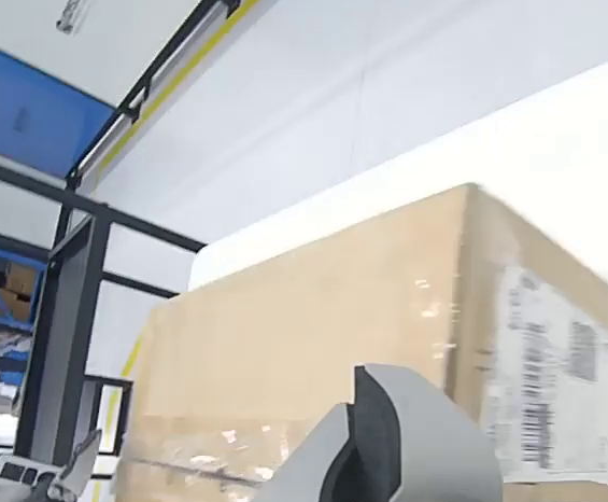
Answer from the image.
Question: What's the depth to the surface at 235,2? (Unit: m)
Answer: 2.76

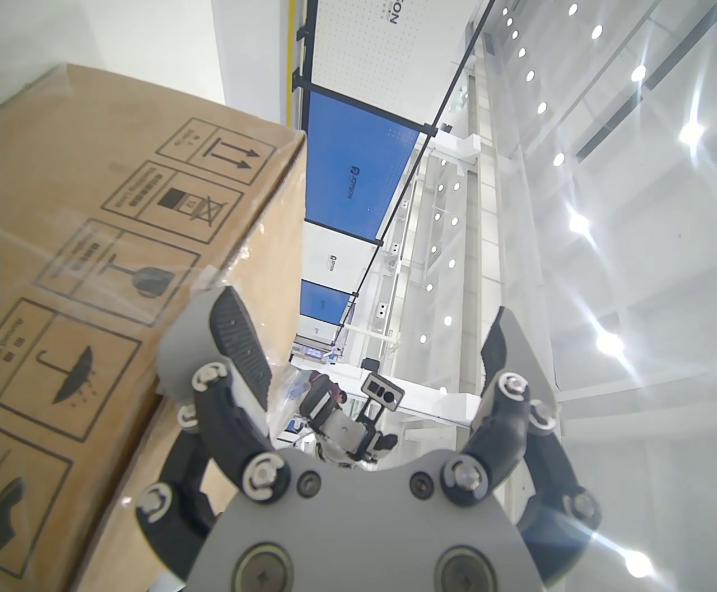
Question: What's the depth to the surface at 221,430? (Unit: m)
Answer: 0.07

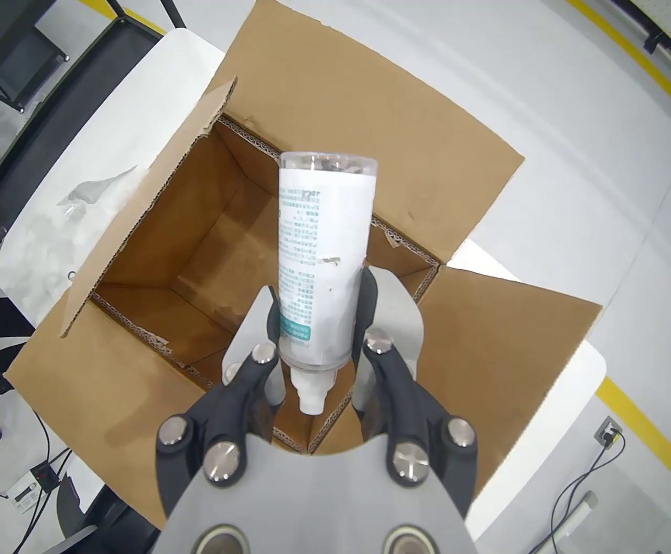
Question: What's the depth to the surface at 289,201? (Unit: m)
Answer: 0.10

